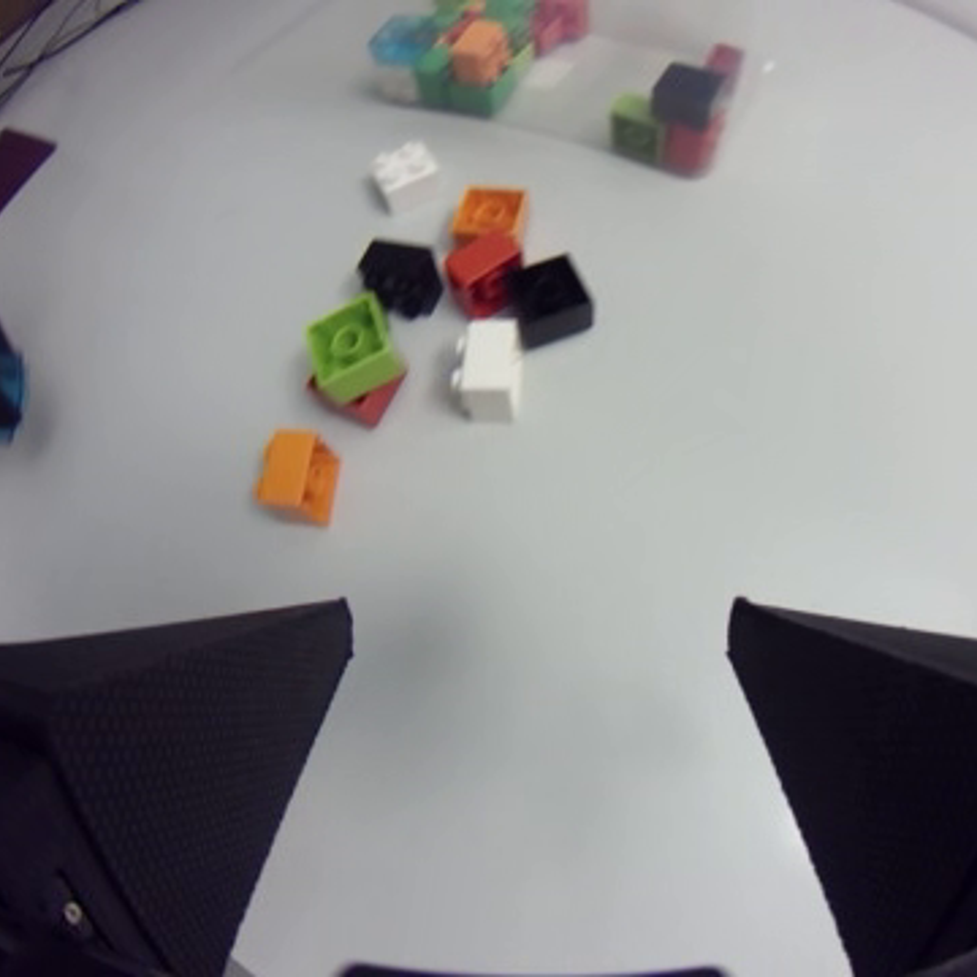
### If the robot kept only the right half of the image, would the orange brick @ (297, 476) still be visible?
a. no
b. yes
a

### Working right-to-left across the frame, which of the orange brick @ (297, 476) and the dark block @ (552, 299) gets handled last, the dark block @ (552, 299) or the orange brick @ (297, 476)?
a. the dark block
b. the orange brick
b

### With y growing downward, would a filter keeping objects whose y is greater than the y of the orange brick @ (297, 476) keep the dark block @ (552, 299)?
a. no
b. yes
a

